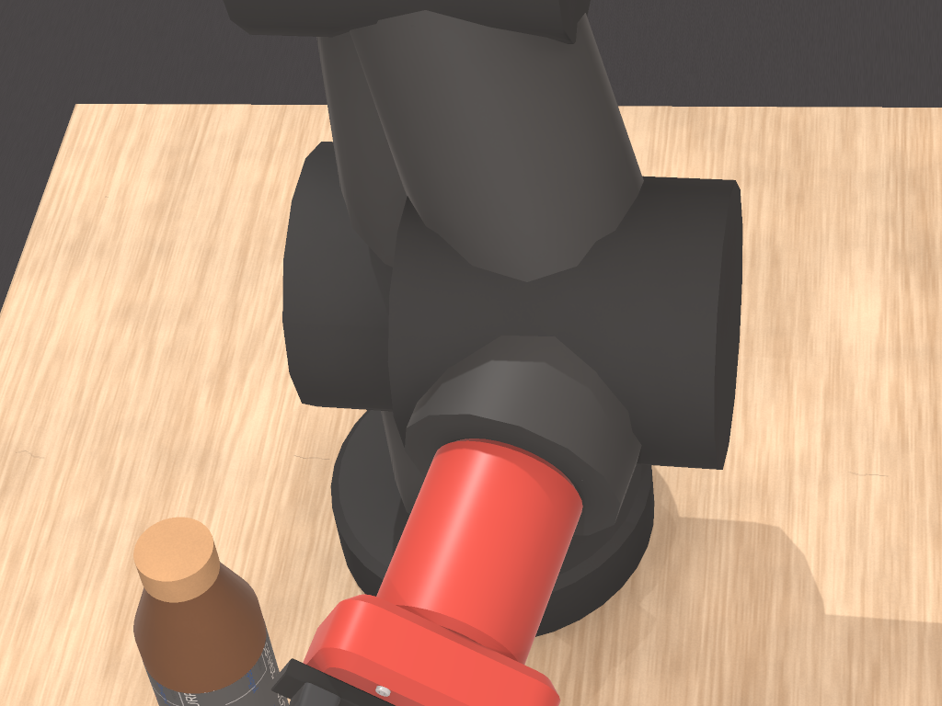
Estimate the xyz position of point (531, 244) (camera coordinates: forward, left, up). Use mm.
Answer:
(795, -21, 38)

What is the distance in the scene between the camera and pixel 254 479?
3.447ft

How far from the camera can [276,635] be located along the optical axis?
0.989 metres

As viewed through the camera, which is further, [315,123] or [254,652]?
[315,123]

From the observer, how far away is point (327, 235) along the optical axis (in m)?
0.866

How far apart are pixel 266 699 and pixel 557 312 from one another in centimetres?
20.9

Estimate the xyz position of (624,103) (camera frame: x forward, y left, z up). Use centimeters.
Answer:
(210.9, -14.2, 23.2)

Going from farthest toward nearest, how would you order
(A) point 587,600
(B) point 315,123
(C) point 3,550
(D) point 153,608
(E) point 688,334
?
1. (B) point 315,123
2. (C) point 3,550
3. (A) point 587,600
4. (D) point 153,608
5. (E) point 688,334

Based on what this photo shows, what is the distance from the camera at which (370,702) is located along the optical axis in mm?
758

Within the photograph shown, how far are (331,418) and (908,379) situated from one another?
0.883ft

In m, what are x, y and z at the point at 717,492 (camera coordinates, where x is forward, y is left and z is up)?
(1.017, -0.111, -0.062)

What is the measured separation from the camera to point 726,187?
822 millimetres

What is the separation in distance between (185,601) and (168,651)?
2.4cm

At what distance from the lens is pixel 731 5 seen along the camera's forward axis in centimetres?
218.8

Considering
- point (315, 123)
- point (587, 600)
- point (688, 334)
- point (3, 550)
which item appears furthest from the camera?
point (315, 123)

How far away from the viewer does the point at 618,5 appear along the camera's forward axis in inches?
86.88

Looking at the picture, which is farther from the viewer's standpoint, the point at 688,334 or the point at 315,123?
the point at 315,123

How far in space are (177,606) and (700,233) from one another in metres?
0.238

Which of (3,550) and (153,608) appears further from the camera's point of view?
(3,550)

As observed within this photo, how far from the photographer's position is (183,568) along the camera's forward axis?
2.737ft

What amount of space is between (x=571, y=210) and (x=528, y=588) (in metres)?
0.133

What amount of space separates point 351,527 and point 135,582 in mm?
109

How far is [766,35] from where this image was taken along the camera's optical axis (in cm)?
215.3
